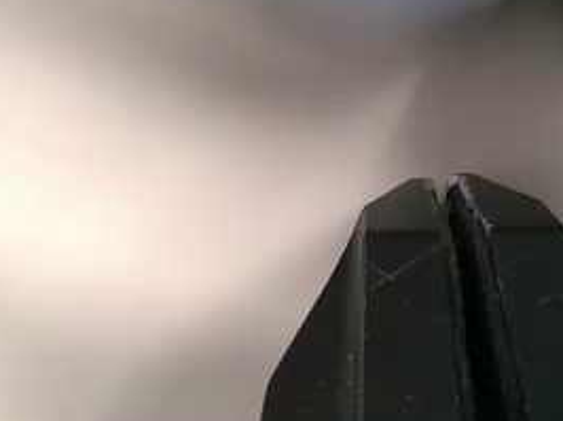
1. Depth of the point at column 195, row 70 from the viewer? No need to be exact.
Approximately 10 centimetres.
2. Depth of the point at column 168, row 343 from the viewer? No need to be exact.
Approximately 10 centimetres.
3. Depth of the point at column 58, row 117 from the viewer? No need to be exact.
Approximately 11 centimetres.
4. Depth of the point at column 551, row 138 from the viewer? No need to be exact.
Approximately 9 centimetres.
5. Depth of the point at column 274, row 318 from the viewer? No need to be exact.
Approximately 10 centimetres.
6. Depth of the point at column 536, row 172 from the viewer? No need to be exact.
Approximately 9 centimetres.
